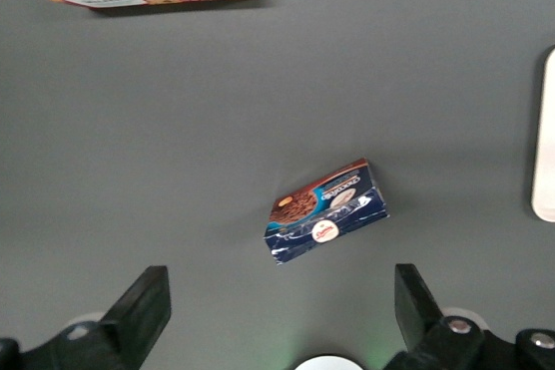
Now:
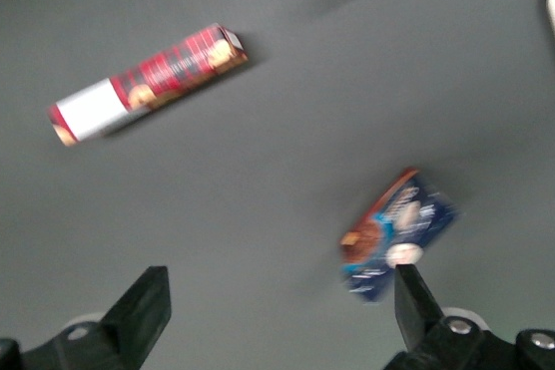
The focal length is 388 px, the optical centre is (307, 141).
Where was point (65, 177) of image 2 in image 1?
[38, 36]
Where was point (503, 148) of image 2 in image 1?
[453, 176]
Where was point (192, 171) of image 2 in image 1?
[164, 81]
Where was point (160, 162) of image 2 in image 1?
[136, 60]
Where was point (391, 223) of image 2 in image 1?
[325, 201]
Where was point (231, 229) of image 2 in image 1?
[179, 150]
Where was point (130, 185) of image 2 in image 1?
[99, 70]
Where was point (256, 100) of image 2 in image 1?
[250, 39]
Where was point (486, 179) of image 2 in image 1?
[427, 197]
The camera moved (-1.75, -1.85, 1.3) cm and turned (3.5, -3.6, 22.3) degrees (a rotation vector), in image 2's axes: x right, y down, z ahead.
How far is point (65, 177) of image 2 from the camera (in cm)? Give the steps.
In image 1: (38, 36)
Lens distortion: small
Without the rotation = (38, 36) rotated by (-3.5, 3.6, -22.3) degrees = (60, 164)
Shift in y = 164 - 177 = -13 px
Pixels from centre = 164 - 141 = 23 px
Depth = (focal length · move down - pixels from centre · move ahead) / shift = (388 · (-1.85) - 23 · 1.3) / (-13) = (-717.8 - 29.9) / (-13) = -747.7 / (-13) = 57.5 cm
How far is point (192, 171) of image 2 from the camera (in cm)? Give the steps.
In image 1: (164, 81)
Lens distortion: small
Without the rotation = (164, 81) rotated by (-3.5, 3.6, -22.3) degrees = (184, 158)
Shift in y = 158 - 171 = -13 px
Pixels from centre = 158 - 141 = 17 px
Depth = (focal length · move down - pixels from centre · move ahead) / shift = (388 · (-1.85) - 17 · 1.3) / (-13) = (-717.8 - 22.1) / (-13) = -739.9 / (-13) = 56.9 cm
